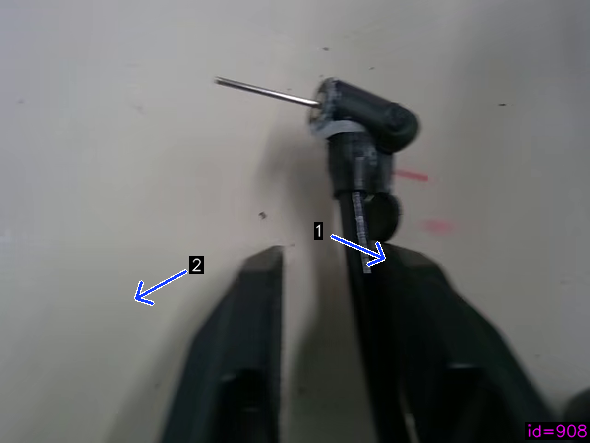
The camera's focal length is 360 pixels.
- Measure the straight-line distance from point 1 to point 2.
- 6.5 cm.
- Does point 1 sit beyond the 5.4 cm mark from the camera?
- Yep.
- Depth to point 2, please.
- 9.6 cm.
